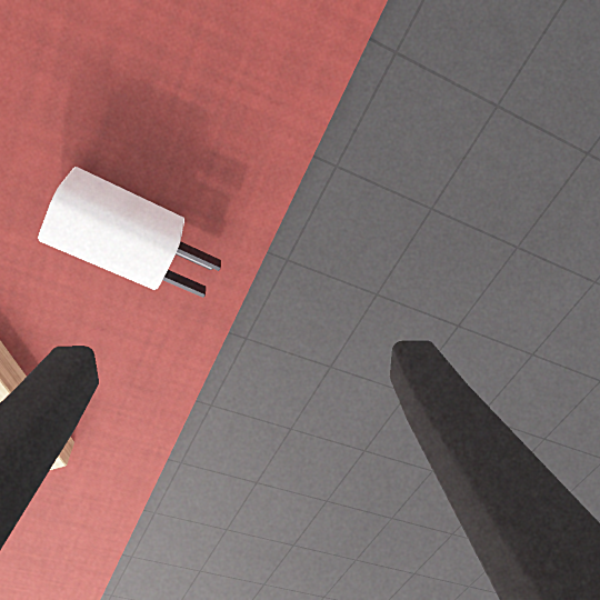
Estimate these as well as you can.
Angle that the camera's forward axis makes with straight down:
32°
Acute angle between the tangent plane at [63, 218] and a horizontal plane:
1°
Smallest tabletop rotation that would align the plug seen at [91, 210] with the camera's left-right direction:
31°
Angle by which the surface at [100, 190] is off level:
90°
